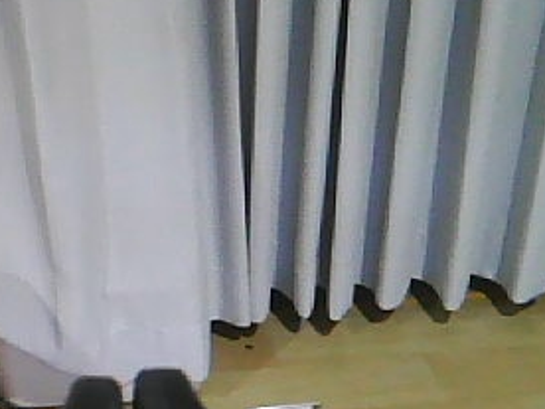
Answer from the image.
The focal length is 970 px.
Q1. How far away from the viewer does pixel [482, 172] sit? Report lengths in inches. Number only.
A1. 66.9

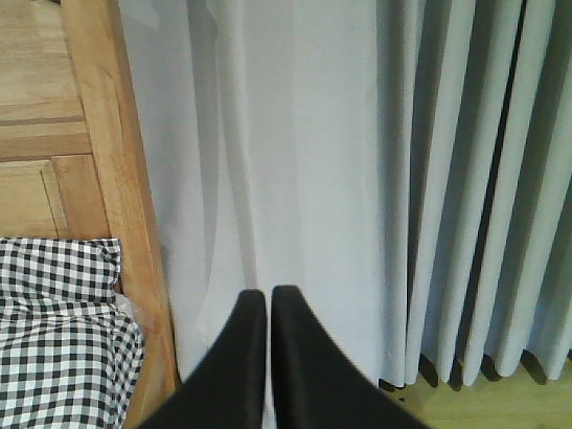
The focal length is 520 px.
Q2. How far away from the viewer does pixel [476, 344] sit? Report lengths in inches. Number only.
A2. 48.7

